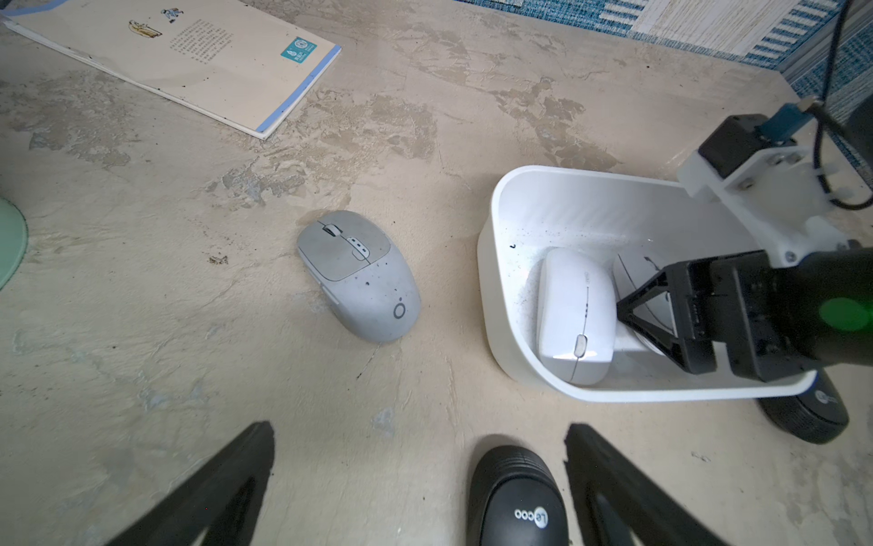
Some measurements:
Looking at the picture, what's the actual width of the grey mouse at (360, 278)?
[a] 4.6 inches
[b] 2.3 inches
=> [b]
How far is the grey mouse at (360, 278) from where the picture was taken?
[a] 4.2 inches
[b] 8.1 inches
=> [b]
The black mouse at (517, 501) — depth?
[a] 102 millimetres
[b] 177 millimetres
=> [b]
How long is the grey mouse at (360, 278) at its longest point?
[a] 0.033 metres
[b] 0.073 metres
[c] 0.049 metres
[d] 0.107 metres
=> [d]
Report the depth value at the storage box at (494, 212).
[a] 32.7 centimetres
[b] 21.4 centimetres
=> [b]
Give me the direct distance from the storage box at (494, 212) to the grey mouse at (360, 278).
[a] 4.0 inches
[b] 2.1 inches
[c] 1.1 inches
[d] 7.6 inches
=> [a]
